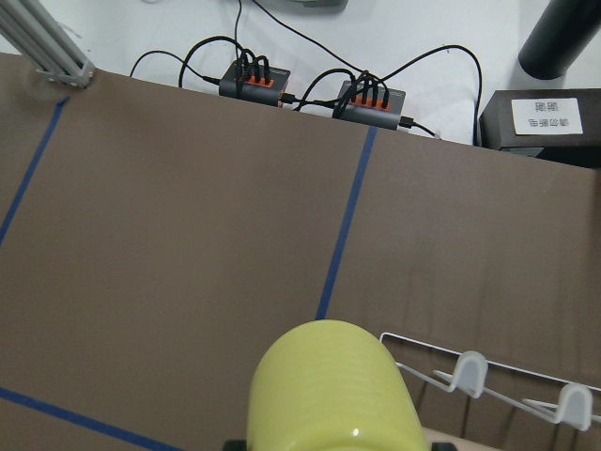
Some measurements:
The camera is separated from the spot at (423, 87) by 25.2 in.
In the real scene, the cabled power strips located at (253, 80) and the spot at (145, 357) are separated by 15.9 in, point to point.
In camera coordinates, the spot at (365, 380) has a depth of 6.7 in.
Weighing the cabled power strips located at (253, 80) against the spot at (80, 287) for camera distance, the nearer is the spot at (80, 287).
Looking through the camera, the spot at (259, 127) is about 21.0 in away.
The picture puts the spot at (437, 186) at a depth of 19.3 in.
